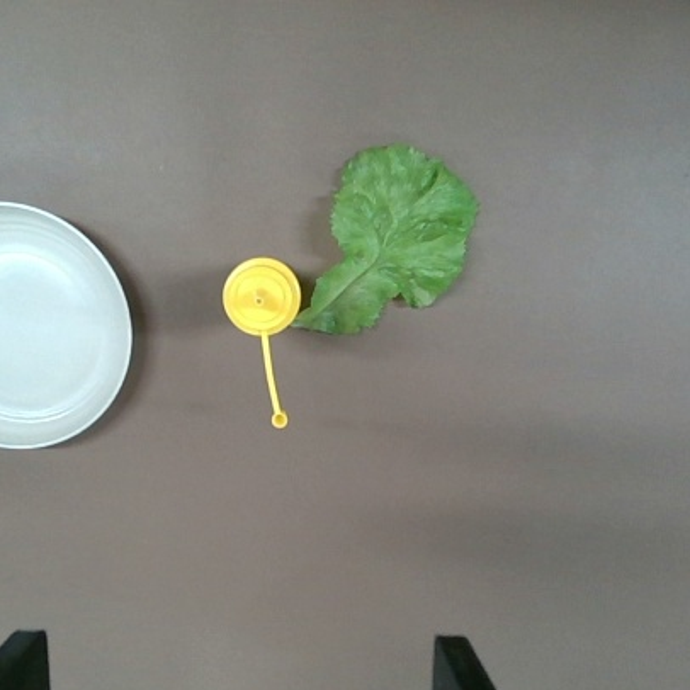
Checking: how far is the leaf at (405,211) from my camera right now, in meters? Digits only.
0.514
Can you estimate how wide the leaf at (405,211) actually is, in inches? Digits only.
4.1
